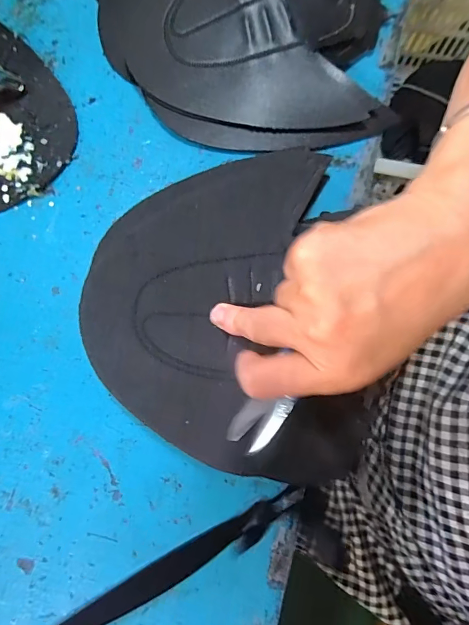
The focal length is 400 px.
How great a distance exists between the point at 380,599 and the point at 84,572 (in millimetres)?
265

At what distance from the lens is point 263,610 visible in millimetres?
248

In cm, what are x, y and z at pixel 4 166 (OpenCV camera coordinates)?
(-17.5, -11.1, 29.3)

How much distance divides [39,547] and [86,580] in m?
0.037

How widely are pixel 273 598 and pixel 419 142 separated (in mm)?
748

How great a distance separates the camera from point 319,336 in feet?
0.546

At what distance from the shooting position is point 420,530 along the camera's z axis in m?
0.295

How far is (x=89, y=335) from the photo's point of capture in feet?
0.802

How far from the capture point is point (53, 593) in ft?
0.799

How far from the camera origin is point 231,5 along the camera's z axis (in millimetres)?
295

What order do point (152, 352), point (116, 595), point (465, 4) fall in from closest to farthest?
point (116, 595) → point (152, 352) → point (465, 4)

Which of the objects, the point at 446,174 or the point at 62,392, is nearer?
the point at 446,174

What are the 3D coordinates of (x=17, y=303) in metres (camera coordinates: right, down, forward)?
(-0.158, -0.007, 0.278)

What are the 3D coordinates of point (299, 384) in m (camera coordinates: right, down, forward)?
(0.029, 0.032, 0.179)

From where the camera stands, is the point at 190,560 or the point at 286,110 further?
the point at 286,110

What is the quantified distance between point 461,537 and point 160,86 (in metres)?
0.381

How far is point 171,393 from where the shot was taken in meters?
0.239

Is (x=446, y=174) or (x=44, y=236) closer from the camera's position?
(x=446, y=174)

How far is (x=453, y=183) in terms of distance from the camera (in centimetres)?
17.4

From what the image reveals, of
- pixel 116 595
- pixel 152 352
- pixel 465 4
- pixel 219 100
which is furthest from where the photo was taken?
pixel 465 4

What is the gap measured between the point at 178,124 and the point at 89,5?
0.139 m

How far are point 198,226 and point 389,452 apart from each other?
220 millimetres

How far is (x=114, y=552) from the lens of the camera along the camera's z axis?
251mm
